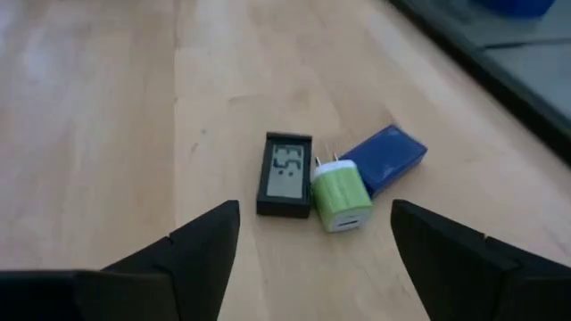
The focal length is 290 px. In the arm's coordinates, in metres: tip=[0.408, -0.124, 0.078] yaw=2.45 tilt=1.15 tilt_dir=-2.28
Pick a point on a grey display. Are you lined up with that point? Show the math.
Grey display: at (285, 174)
Spot straight below the gripper: (300, 286)
Gap right in the image ≈ -0.009 m
Gap up in the image ≈ 0.066 m
Image right, in the arm's axes = (cos(yaw), sin(yaw)) = (cos(2.45), sin(2.45)) = (-0.770, 0.638)
Image up, in the arm's axes = (-sin(yaw), cos(yaw)) = (-0.638, -0.770)
Move = gap right · image right + gap up · image up = -0.009 · (-0.770, 0.638) + 0.066 · (-0.638, -0.770) = (-0.035, -0.057) m
Goal = tip + move = (0.408, -0.124) + (-0.035, -0.057) = (0.373, -0.181) m
Distance to move = √((-0.035)² + (-0.057)²) = 0.067 m
Lined up (within 0.02 m)? 0.067 ≥ 0.02, so no
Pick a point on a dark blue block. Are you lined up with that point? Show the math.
Dark blue block: at (384, 159)
Spot straight below the gripper: (300, 286)
Gap right in the image ≈ 0.059 m
Gap up in the image ≈ 0.080 m
Image right, in the arm's axes = (cos(yaw), sin(yaw)) = (cos(2.45), sin(2.45)) = (-0.770, 0.638)
Image up, in the arm's axes = (-sin(yaw), cos(yaw)) = (-0.638, -0.770)
Move = gap right · image right + gap up · image up = 0.059 · (-0.770, 0.638) + 0.080 · (-0.638, -0.770) = (-0.096, -0.024) m
Goal = tip + move = (0.408, -0.124) + (-0.096, -0.024) = (0.312, -0.148) m
Distance to move = √((-0.096)² + (-0.024)²) = 0.099 m
Lined up (within 0.02 m)? 0.099 ≥ 0.02, so no
